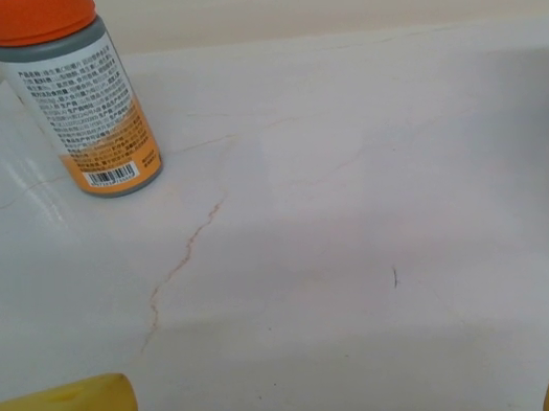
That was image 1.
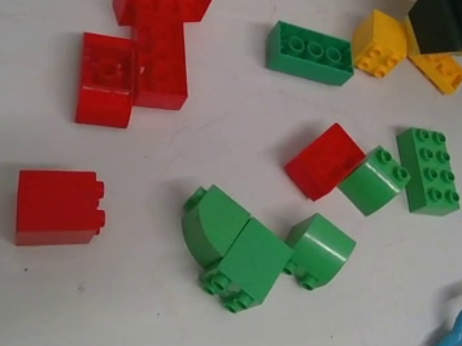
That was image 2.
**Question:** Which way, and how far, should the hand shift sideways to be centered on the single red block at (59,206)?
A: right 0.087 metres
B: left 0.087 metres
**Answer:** B

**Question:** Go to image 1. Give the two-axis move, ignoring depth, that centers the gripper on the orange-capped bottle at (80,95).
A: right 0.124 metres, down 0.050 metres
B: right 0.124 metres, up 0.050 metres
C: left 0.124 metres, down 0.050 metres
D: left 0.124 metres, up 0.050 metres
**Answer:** D

